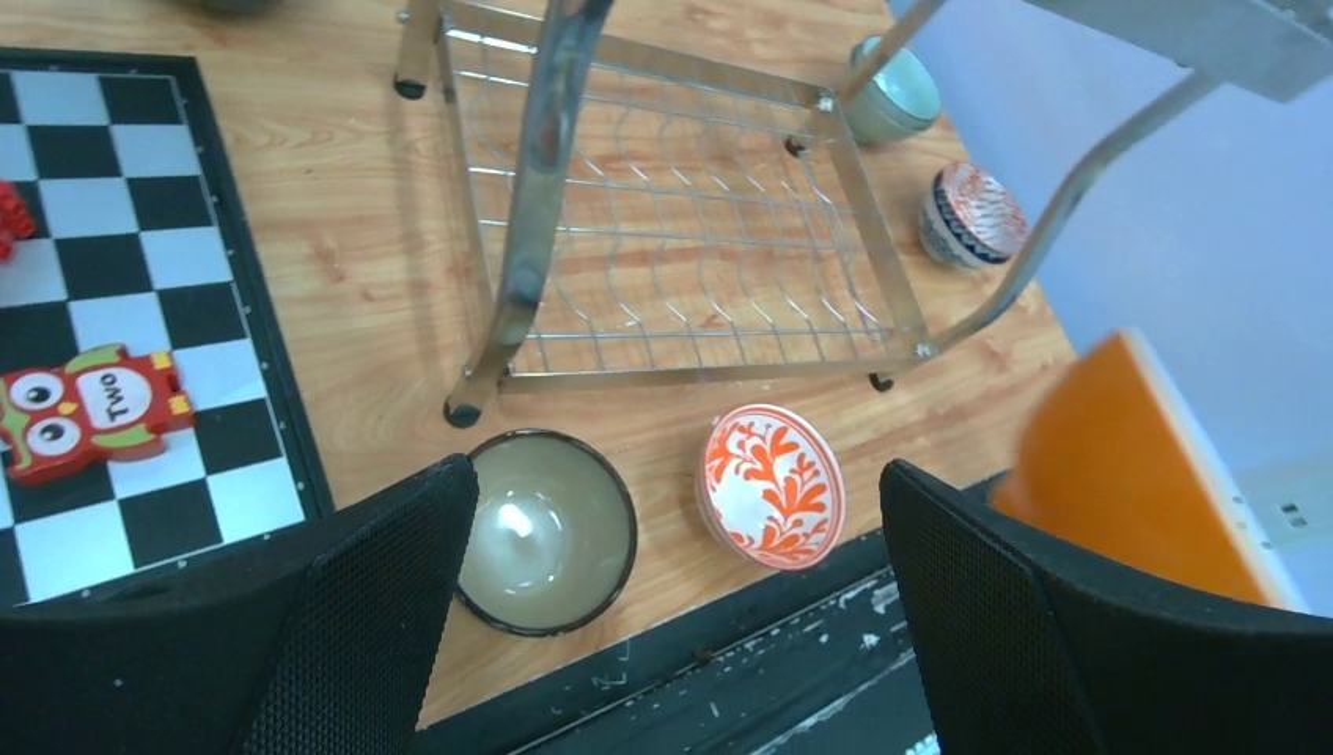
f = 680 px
width across the orange-white patterned bowl @ [771, 475] = 10.7 cm
the orange-white patterned bowl @ [771, 475] → the beige bowl @ [552, 543] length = 17.3 cm
the beige bowl @ [552, 543] depth estimate = 41.5 cm
the orange-white patterned bowl @ [771, 475] distance from viewpoint = 50.3 cm
